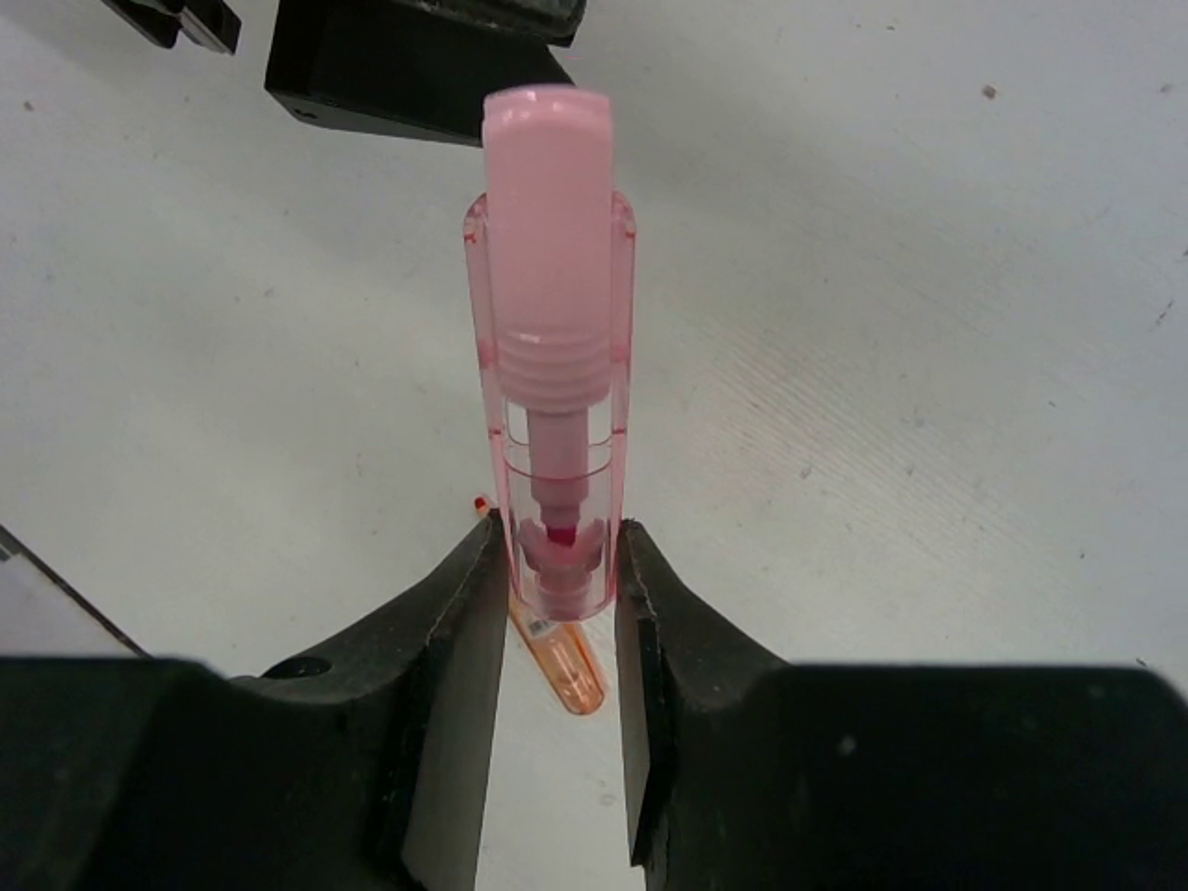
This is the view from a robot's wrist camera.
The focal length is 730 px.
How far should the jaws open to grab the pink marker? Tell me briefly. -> About 25 mm across.
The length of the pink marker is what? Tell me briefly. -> I'd guess 96 mm.
